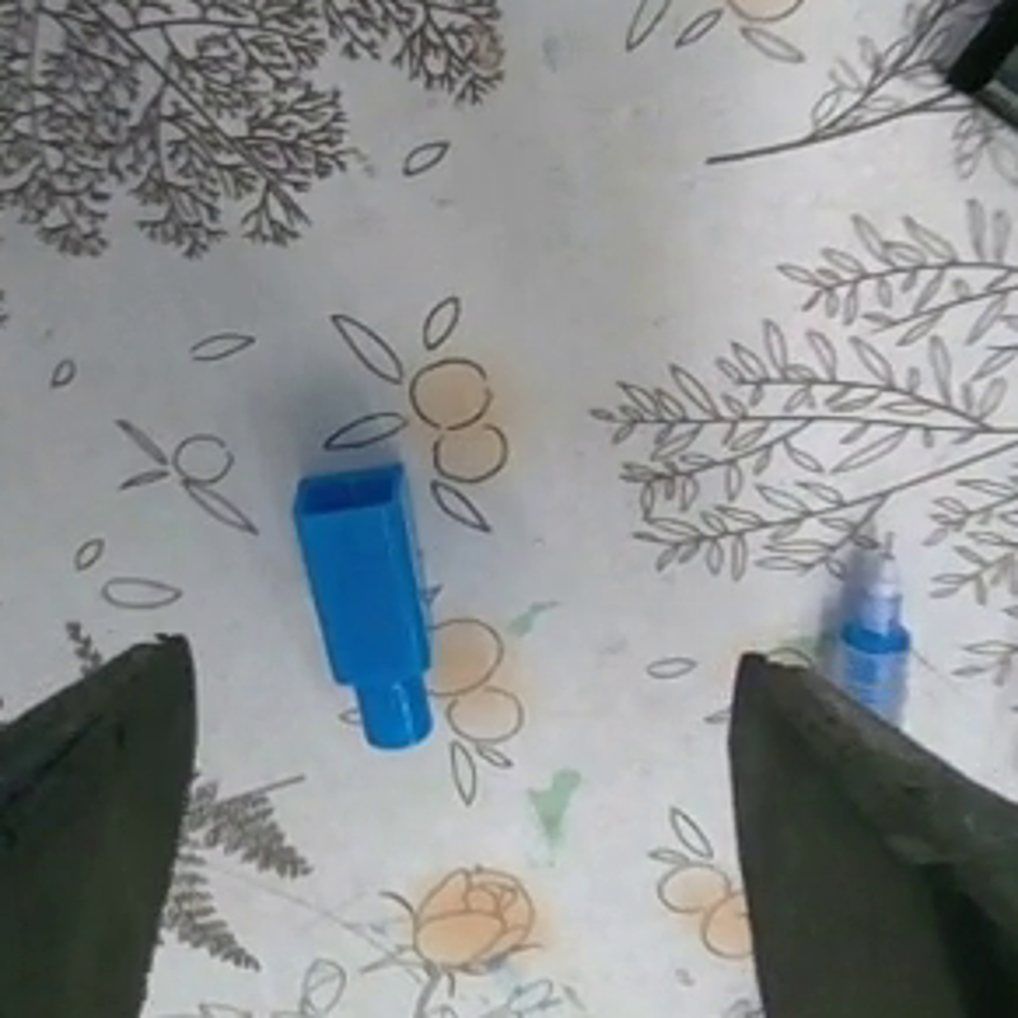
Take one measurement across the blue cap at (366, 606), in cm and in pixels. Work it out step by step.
True size ≈ 3.5 cm
Endpoints: (345, 474), (389, 746)
Size in the image = sqrt((389 - 345)^2 + (746 - 474)^2) = 276 px
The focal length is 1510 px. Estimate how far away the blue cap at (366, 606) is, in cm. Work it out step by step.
Distance = focal length * true size / size in the image = 1510 * 3.5 / 276 = 19.1 cm
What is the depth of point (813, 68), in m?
0.164
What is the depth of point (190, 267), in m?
0.174
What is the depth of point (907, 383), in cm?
18.1
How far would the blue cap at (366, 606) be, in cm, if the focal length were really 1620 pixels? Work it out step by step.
Distance = focal length * true size / size in the image = 1620 * 3.5 / 276 = 20.5 cm
